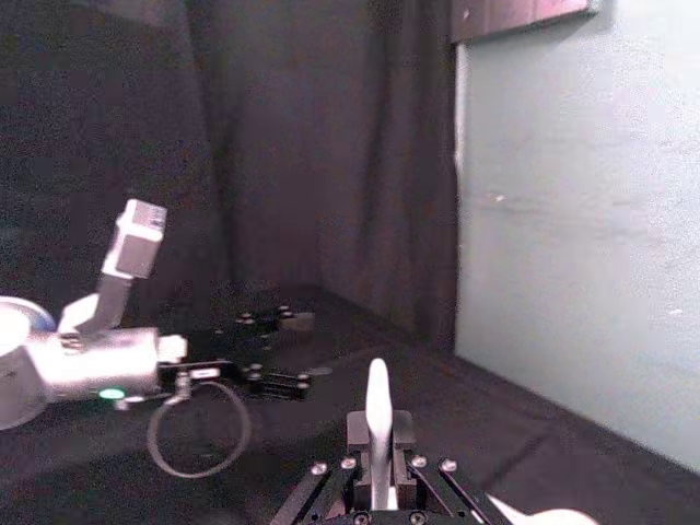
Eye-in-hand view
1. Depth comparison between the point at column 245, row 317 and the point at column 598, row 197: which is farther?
The point at column 598, row 197.
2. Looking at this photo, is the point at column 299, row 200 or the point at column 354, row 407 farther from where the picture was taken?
The point at column 299, row 200.
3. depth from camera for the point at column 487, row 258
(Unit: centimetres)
89.7 centimeters.
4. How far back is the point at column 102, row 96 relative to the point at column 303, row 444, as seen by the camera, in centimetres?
22.1 centimeters.
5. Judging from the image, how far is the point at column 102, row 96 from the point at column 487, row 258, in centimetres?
75.4 centimeters.
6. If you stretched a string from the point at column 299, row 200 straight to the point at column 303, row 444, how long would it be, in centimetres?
52.0 centimeters.
